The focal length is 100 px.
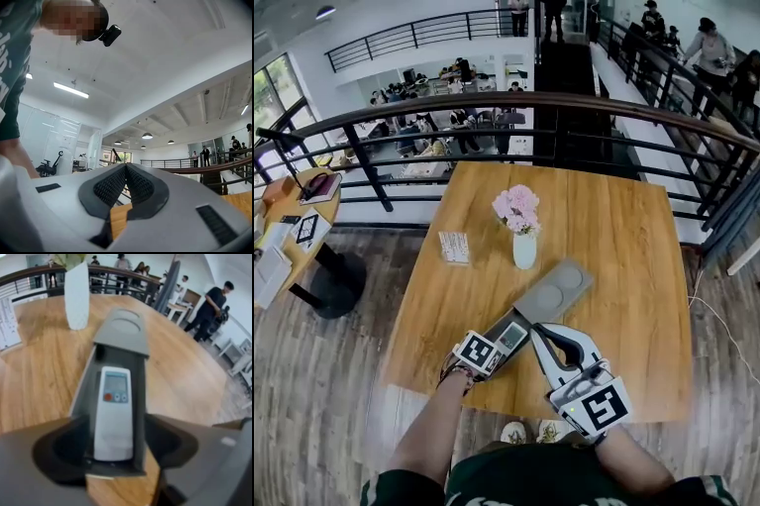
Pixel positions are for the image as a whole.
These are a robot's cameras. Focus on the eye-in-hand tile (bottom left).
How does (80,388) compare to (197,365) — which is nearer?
(80,388)

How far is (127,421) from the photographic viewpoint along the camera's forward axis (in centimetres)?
15.6

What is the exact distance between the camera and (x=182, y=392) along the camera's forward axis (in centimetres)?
26.2

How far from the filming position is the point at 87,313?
0.241 m

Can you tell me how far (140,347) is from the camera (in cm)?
19.4

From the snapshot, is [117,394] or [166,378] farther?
[166,378]

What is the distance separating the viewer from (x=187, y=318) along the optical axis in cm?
344.0

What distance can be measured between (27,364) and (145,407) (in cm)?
28.6

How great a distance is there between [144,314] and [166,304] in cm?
90.0

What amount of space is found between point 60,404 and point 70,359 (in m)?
0.115

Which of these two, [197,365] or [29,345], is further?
[197,365]

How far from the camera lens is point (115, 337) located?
192 mm

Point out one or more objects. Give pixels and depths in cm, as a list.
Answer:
- long grey open container (82,390): 13.4 cm
- white remote control (112,412): 15.7 cm

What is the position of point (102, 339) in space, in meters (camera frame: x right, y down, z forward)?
(-0.047, -0.083, 0.177)

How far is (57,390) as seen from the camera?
0.553 ft

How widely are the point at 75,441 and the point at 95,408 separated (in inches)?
4.52

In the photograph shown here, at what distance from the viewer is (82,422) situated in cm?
7.6

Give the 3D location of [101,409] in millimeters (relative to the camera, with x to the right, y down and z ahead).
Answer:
(-40, 50, 154)
